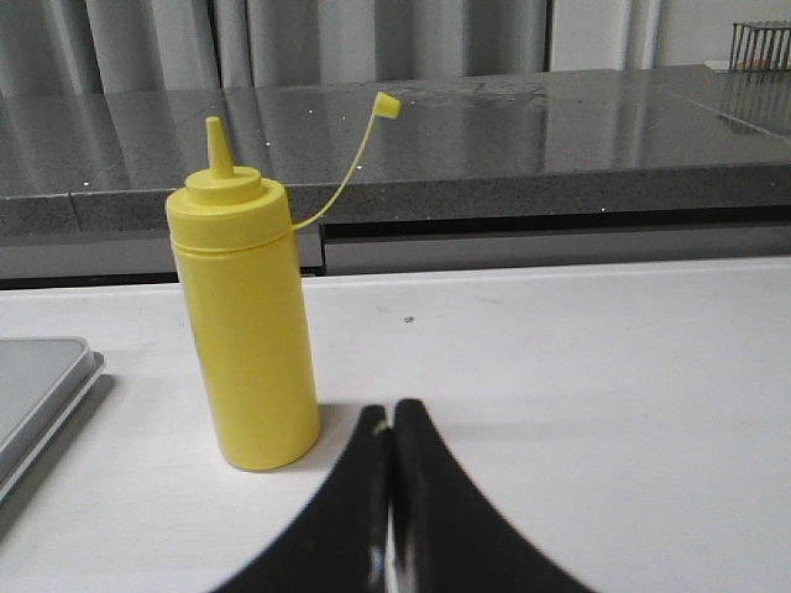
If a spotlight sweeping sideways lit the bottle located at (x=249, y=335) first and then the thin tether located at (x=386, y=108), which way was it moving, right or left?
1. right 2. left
1
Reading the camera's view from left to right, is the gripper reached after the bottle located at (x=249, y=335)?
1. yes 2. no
1
